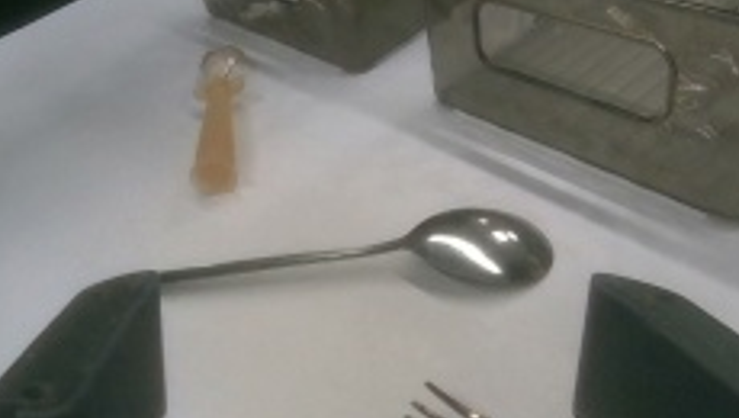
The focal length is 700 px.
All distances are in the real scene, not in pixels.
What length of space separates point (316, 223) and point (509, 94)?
0.096m

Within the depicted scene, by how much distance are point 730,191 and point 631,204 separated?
1.34 inches

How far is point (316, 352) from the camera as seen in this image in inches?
9.46

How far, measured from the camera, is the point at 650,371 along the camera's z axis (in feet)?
0.278

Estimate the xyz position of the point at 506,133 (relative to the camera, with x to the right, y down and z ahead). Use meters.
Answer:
(0.058, -0.032, 0.316)

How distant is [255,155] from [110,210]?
0.073 m

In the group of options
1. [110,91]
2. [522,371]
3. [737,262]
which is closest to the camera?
[522,371]

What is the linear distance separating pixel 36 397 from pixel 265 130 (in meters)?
0.291

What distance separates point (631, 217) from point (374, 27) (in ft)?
0.548

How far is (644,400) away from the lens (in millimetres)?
86

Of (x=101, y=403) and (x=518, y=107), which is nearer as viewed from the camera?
(x=101, y=403)

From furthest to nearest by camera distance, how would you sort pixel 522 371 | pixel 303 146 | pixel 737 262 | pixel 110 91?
1. pixel 110 91
2. pixel 303 146
3. pixel 737 262
4. pixel 522 371

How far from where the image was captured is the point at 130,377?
83mm

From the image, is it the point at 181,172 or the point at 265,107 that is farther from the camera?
the point at 265,107

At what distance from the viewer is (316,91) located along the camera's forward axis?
0.369 metres

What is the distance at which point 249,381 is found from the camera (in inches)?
9.24

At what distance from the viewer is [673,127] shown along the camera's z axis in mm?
248

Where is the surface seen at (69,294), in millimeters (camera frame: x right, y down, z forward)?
(-127, 36, 283)

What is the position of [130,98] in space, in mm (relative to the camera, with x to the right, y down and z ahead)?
(-138, -64, 398)

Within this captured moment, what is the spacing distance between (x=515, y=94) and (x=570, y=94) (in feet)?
0.090

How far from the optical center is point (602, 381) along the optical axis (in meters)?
0.095

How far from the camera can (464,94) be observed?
1.055 feet

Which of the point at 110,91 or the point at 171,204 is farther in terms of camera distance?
the point at 110,91
